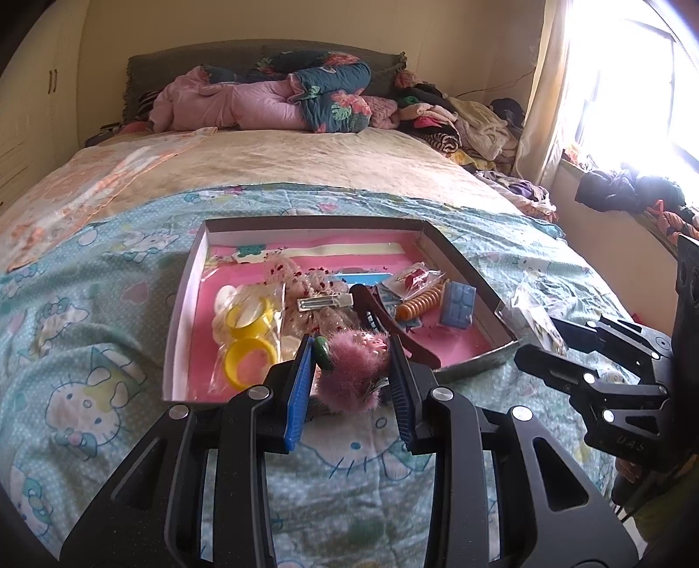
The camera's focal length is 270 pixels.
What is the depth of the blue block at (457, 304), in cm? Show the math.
Physical size ≈ 4.4 cm
Edges: (453, 328), (462, 283)
Size in pixels = √((462 − 453)² + (328 − 283)²) = 46 px
Distance = focal length × physical size / size in pixels = 270 × 4.4 / 46 = 25.8 cm
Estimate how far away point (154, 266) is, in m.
0.251
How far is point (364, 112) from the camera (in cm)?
106.3
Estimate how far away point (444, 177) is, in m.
0.772
